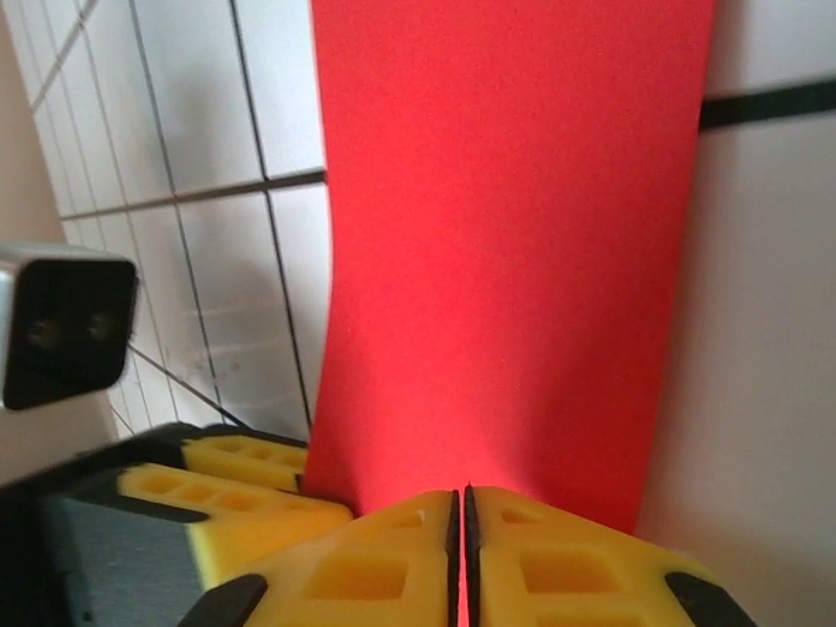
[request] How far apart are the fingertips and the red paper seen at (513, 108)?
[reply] approximately 68 millimeters
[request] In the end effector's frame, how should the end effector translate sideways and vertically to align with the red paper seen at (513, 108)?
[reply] 8 millimeters to the right and 62 millimeters up
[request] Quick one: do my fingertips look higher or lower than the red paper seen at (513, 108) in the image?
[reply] lower
